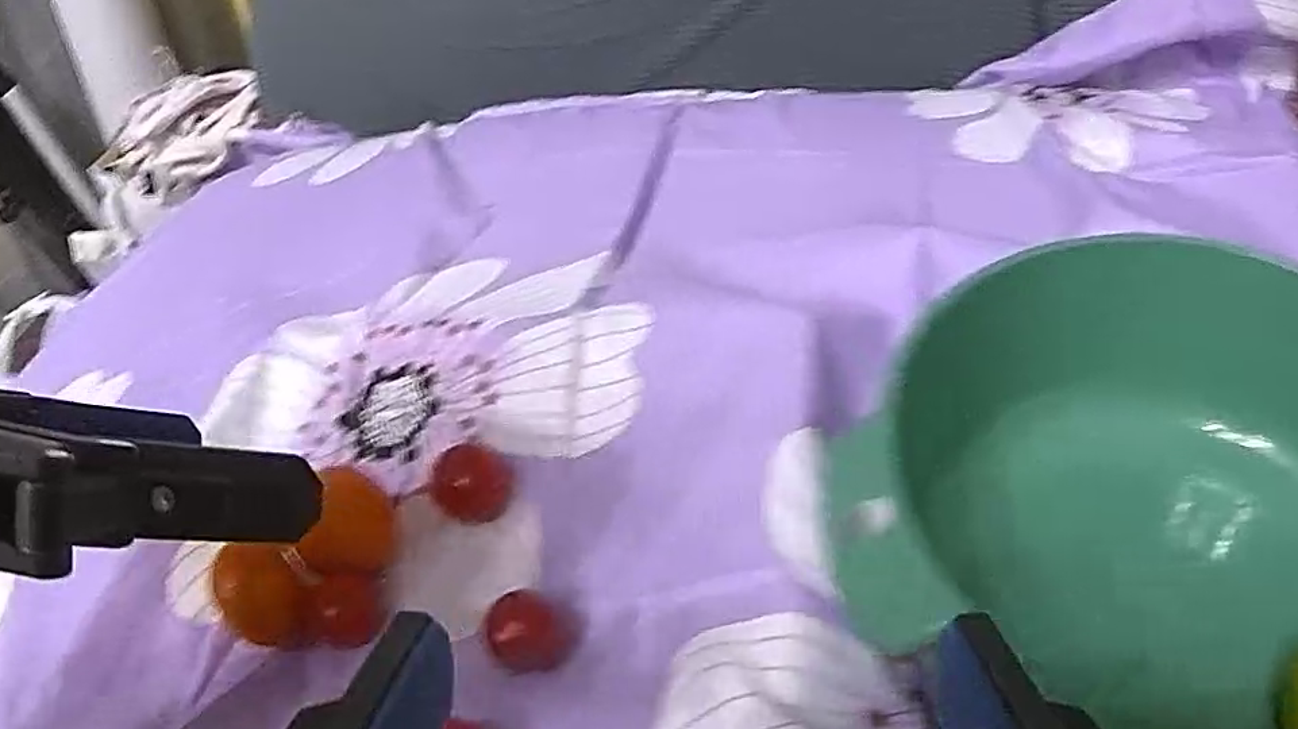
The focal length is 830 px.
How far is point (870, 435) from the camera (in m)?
0.211
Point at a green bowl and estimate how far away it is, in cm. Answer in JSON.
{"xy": [1174, 459], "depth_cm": 27.2}
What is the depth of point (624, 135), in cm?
56.7
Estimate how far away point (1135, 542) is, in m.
0.257
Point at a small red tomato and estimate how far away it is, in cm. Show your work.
Position in the image: (469, 477)
Edge pixels: (434, 465), (509, 502)
Size in the image = √((509 - 434)² + (502 - 465)²) = 84 px
True size ≈ 3.3 cm
Depth = focal length × true size / size in the image = 830 × 3.3 / 84 = 32.6 cm
